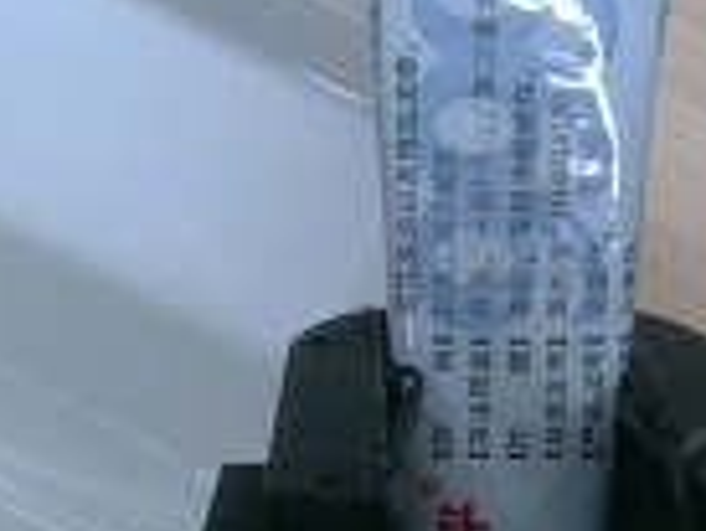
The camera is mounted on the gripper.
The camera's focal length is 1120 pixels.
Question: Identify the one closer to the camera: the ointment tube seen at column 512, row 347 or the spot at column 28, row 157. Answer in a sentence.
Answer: Comparing the ointment tube seen at column 512, row 347 with the spot at column 28, row 157, the nearer to the camera is the ointment tube seen at column 512, row 347.

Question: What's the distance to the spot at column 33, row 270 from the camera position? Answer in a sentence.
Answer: From where the picture was taken, the spot at column 33, row 270 is about 283 millimeters away.

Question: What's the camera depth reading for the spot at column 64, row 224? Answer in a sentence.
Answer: The z-distance from the camera to the spot at column 64, row 224 is 281 millimeters.

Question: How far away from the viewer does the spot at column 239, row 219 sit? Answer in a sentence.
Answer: The spot at column 239, row 219 lies at roughly 277 millimeters from the camera.

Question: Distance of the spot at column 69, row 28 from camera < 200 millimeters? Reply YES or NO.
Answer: NO

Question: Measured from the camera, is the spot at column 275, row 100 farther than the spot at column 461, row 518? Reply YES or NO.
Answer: YES

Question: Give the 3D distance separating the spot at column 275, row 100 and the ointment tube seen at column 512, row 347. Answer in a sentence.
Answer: Between the spot at column 275, row 100 and the ointment tube seen at column 512, row 347, the distance is 196 millimeters.

